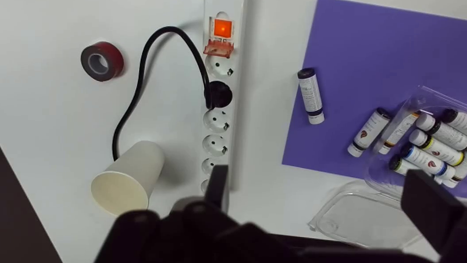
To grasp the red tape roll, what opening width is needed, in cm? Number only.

5.7

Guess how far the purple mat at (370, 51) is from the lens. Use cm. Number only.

43.1

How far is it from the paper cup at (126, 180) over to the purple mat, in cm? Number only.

37.9

